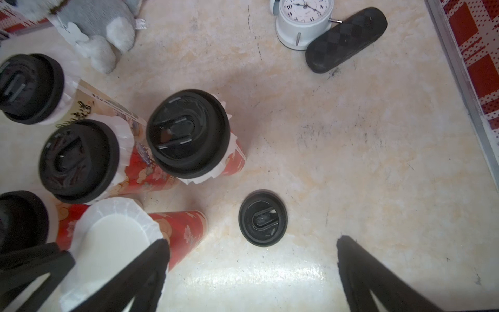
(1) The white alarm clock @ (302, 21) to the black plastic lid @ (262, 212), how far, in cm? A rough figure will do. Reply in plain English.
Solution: The segment joining the white alarm clock @ (302, 21) and the black plastic lid @ (262, 212) has a length of 35 centimeters.
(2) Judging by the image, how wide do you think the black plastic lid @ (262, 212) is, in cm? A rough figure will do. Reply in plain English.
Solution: The breadth of the black plastic lid @ (262, 212) is about 9 centimeters.
